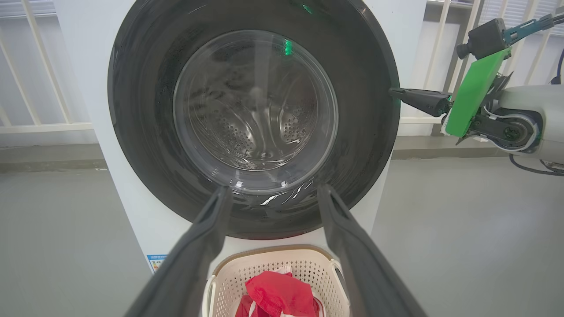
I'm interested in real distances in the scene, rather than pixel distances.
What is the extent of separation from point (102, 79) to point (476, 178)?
1.456m

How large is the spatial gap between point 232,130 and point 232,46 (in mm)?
158

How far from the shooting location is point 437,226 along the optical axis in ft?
2.501

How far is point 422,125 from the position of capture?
1.446 m

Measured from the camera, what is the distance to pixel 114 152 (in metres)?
0.385

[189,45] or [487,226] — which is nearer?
[189,45]

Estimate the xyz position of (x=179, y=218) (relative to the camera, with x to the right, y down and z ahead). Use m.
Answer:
(-0.220, 0.144, 0.465)

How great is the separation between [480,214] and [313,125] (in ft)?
2.838

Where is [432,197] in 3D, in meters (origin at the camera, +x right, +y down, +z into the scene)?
(0.654, 0.195, 0.924)

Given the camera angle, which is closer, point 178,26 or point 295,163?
point 178,26

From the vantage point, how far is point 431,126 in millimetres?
1451

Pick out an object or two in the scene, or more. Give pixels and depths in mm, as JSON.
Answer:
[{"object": "washing machine door", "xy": [253, 110], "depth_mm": 421}]

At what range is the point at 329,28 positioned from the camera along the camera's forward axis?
313 millimetres

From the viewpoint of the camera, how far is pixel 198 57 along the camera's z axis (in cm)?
34.4

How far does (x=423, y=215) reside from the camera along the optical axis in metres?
0.819

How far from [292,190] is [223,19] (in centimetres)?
32.1

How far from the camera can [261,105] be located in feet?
1.356
